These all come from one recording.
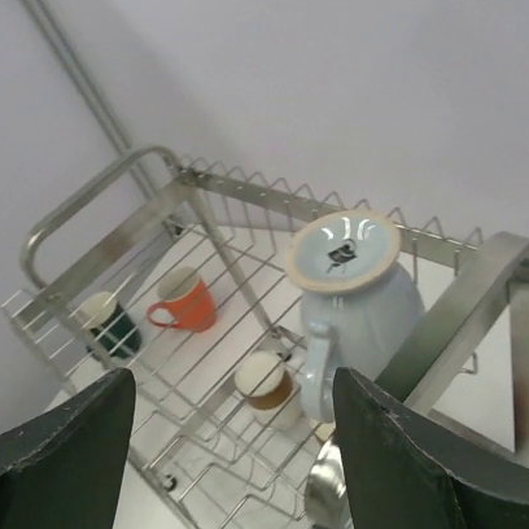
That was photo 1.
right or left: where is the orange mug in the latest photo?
Left
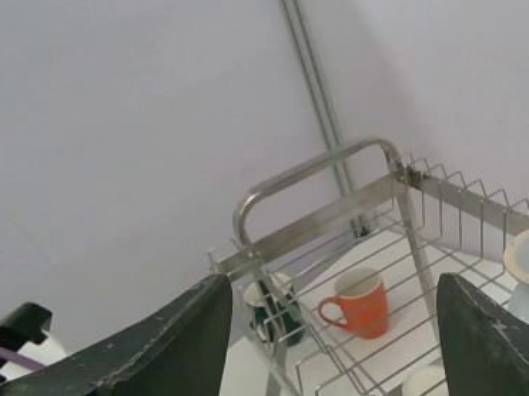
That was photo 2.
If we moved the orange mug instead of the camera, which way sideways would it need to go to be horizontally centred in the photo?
Left
